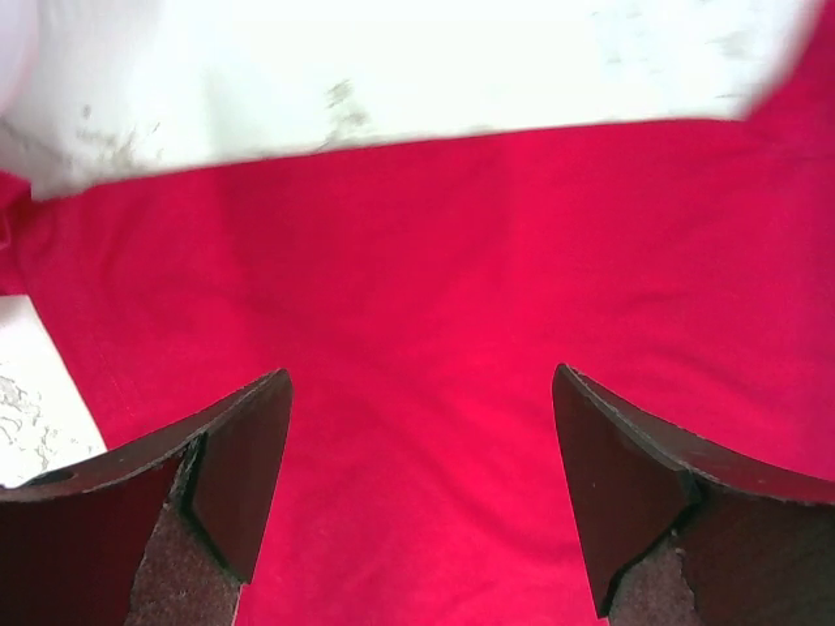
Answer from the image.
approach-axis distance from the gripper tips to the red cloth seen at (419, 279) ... 11.0cm
